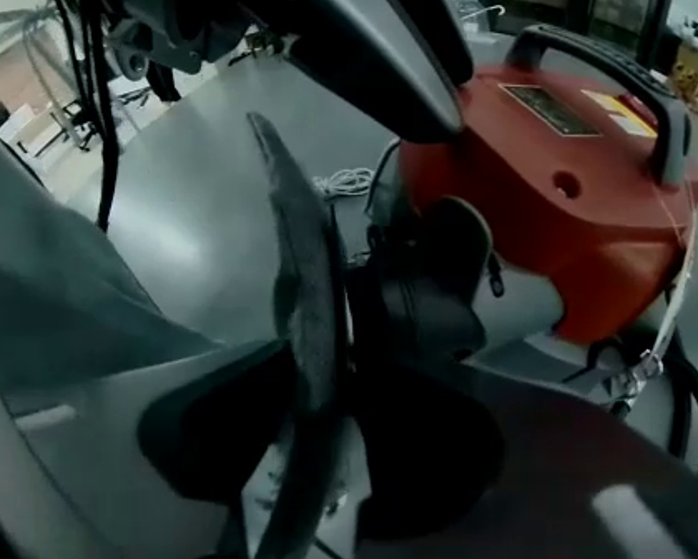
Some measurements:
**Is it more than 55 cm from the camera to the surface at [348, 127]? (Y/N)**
Y

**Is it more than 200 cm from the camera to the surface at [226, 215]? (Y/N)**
N

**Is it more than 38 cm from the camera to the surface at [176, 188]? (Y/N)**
Y

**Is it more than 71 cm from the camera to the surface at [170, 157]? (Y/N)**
Y

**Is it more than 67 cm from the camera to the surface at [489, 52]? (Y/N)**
Y

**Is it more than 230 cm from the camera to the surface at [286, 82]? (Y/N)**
N

